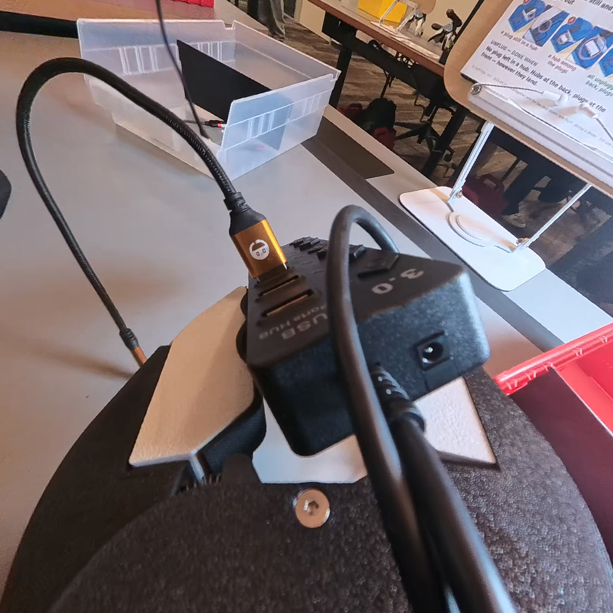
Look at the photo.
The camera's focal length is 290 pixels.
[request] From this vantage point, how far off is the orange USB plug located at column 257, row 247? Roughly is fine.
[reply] Roughly 11 centimetres.
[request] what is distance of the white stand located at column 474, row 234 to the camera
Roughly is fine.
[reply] The depth is 44 centimetres.
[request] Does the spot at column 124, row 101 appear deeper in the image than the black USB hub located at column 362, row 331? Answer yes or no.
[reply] Yes
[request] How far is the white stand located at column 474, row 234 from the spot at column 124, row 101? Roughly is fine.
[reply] The distance is about 50 centimetres.
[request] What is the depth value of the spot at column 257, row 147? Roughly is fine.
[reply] It's roughly 39 centimetres from the lens.
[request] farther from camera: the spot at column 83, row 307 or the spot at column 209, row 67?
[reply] The spot at column 209, row 67 is deeper.
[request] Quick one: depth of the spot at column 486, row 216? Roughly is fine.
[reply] It's about 50 centimetres away.
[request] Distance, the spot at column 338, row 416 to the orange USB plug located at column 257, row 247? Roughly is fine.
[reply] Somewhere around 7 centimetres.
